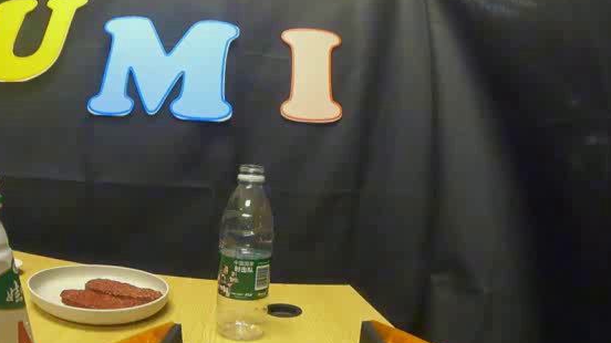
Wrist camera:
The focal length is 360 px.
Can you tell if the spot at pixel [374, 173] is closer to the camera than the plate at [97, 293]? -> No.
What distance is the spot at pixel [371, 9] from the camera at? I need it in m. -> 0.927 m.
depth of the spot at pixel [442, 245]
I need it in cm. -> 78.2 cm.
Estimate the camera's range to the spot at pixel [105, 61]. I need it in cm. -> 76.1 cm.
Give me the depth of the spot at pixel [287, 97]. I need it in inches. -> 33.6 in.
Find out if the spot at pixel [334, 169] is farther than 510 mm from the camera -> Yes.
